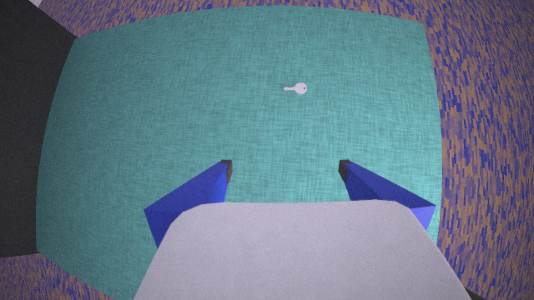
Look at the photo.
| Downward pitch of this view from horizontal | 78° |
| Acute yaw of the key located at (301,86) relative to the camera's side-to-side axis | 2° |
